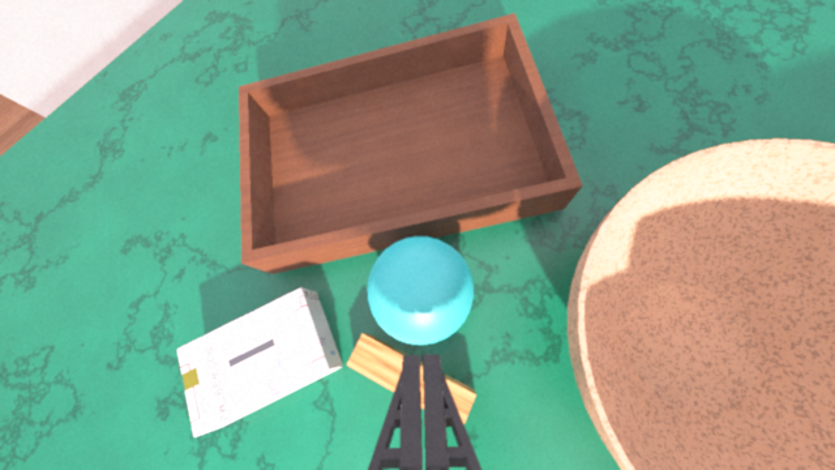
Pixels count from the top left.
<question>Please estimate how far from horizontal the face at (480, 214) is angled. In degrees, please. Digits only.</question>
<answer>89</answer>
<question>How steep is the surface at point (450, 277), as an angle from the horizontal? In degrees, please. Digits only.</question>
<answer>39</answer>
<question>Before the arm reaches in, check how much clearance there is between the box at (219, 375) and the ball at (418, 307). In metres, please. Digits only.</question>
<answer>0.04</answer>
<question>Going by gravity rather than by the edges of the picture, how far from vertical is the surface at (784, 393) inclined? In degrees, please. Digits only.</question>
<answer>53</answer>
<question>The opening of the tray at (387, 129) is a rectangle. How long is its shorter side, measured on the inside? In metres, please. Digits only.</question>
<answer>0.12</answer>
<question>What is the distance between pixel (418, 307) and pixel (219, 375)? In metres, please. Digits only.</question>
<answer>0.12</answer>
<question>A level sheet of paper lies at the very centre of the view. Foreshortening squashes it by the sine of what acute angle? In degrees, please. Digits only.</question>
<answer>71</answer>
